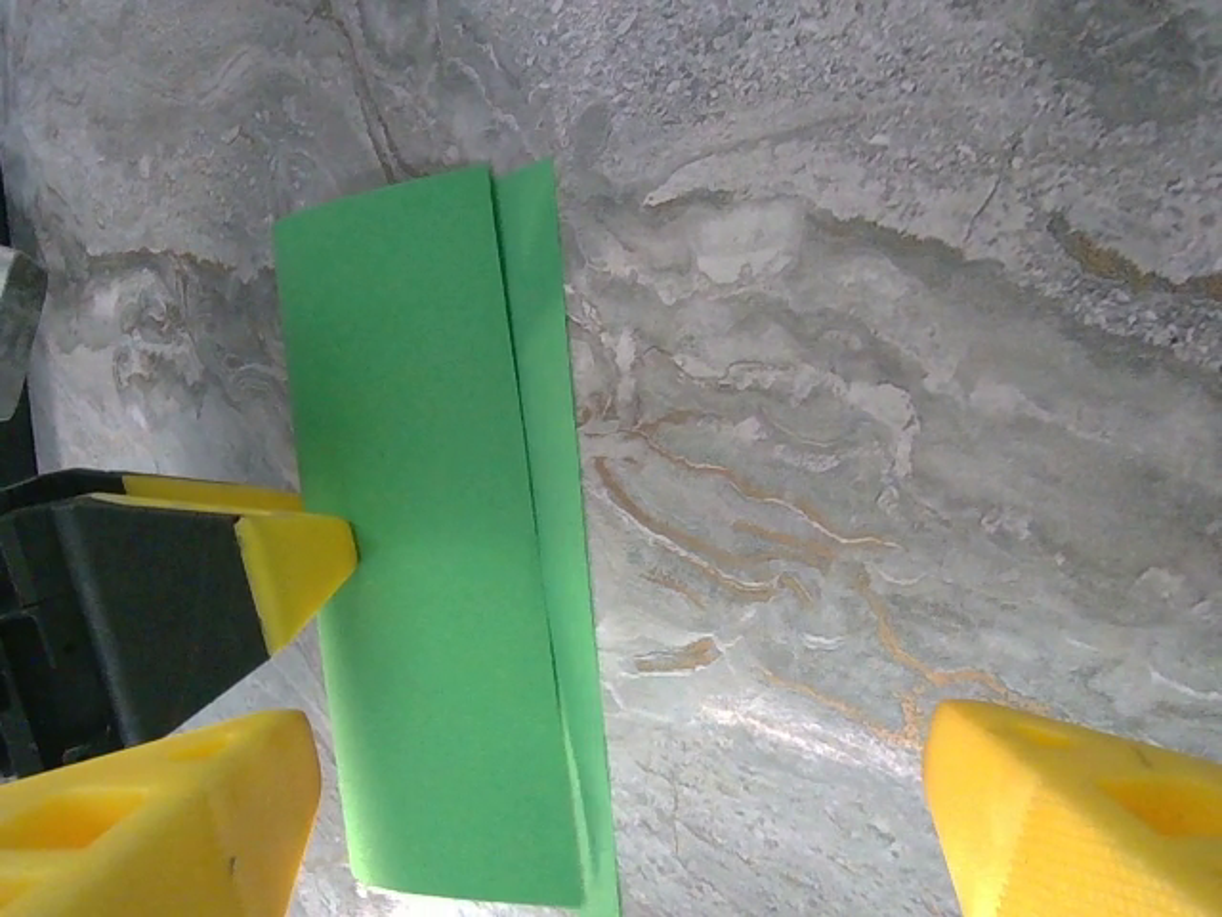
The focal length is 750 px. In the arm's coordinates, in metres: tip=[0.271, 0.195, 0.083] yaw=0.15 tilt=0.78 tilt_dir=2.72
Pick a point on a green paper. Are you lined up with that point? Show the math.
Green paper: pixel (455, 753)
Spot straight below the gripper: (843, 623)
Gap right in the image ≈ -0.110 m
Gap up in the image ≈ -0.053 m
Image right, in the arm's axes = (cos(yaw), sin(yaw)) = (cos(0.15), sin(0.15)) = (0.989, 0.149)
Image up, in the arm's axes = (-sin(yaw), cos(yaw)) = (-0.149, 0.989)
Move = gap right × image right + gap up × image up = -0.110 × (0.989, 0.149) + (-0.053) × (-0.149, 0.989) = (-0.101, -0.069) m
New position = tip + move = (0.271, 0.195) + (-0.101, -0.069) = (0.170, 0.126) m
Distance to move = √((-0.101)² + (-0.069)²) = 0.122 m
Lined up (within 0.02 m)? 0.122 ≥ 0.02, so no
